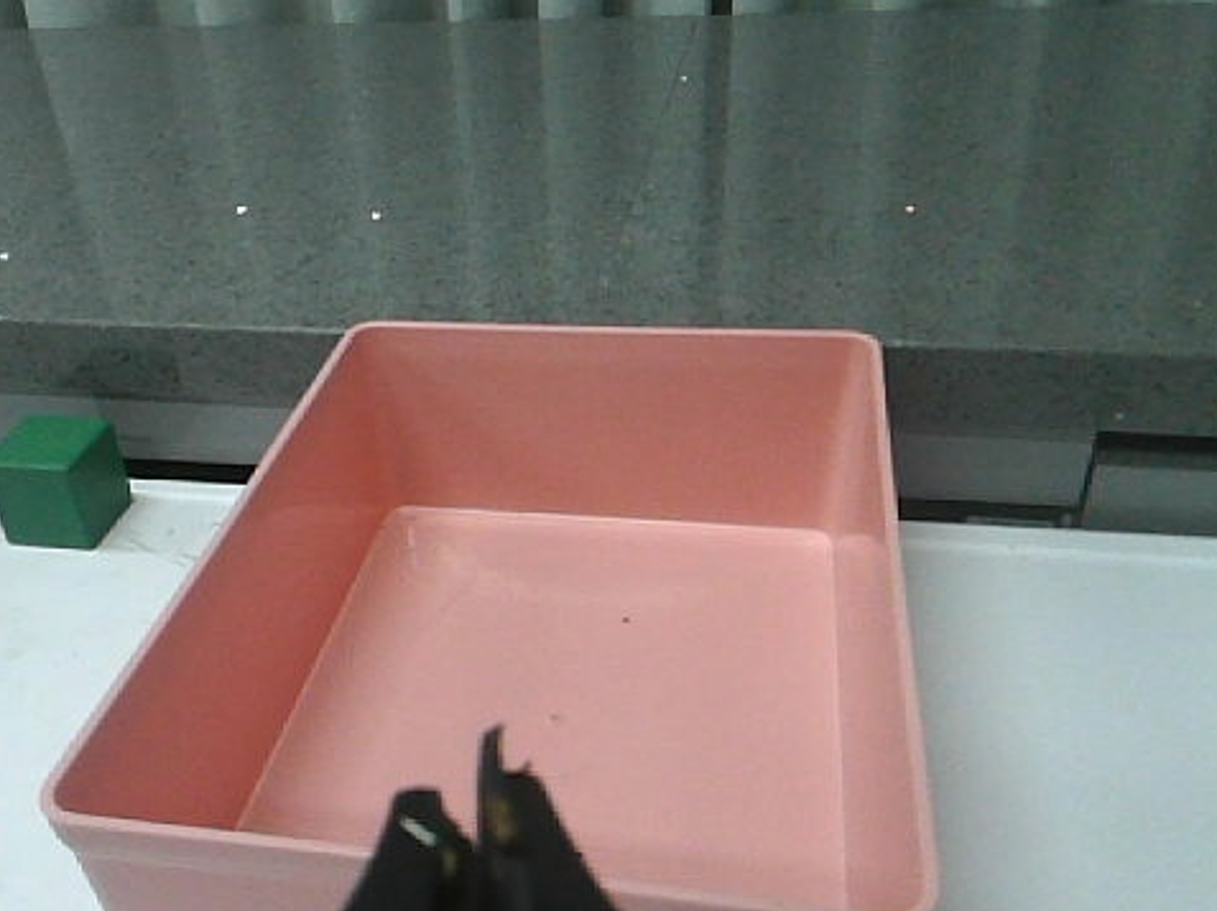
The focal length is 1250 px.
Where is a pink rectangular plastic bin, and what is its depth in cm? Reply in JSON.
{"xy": [613, 542], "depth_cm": 60.0}
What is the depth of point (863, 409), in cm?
52.6
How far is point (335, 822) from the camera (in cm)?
46.6
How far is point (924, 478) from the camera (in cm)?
59.9
